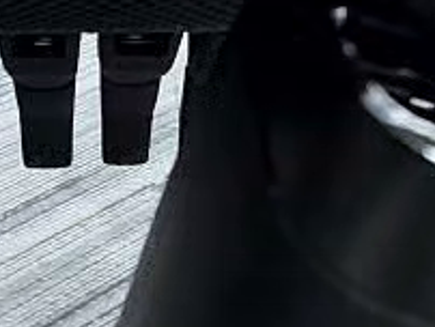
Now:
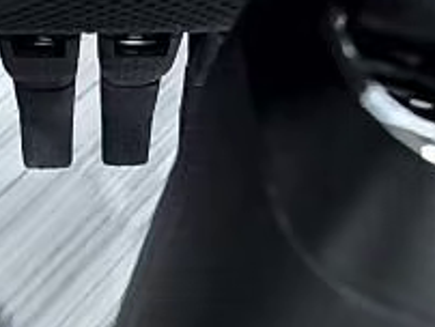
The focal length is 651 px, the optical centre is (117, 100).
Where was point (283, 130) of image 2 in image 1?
on the gripper
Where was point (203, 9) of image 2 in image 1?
on the gripper
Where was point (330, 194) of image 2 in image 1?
on the gripper
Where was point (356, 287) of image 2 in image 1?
on the gripper
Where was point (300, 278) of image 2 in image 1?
on the gripper
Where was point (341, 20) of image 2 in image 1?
on the gripper
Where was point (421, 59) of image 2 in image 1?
on the gripper
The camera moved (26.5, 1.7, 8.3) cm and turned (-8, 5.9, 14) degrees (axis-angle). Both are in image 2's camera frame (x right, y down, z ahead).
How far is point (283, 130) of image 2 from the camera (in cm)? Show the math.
Match in image 1: it moves with the camera, so can't triangulate
Depth ~ 6.4 cm
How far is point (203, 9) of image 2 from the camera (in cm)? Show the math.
Match in image 1: it moves with the camera, so can't triangulate
Depth ~ 8.7 cm
